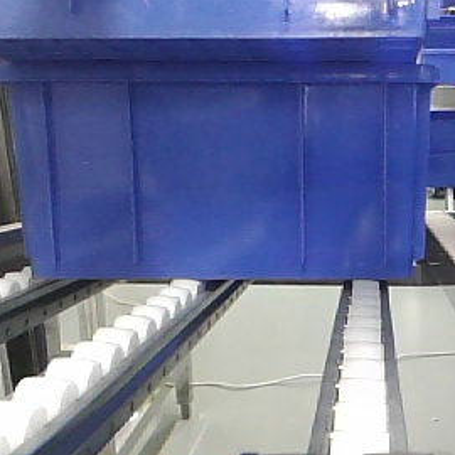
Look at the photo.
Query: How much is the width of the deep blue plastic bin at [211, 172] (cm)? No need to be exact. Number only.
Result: 16
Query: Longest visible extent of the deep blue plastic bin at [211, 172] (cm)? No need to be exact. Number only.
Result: 31
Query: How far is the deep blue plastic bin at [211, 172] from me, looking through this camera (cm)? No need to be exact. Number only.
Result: 64
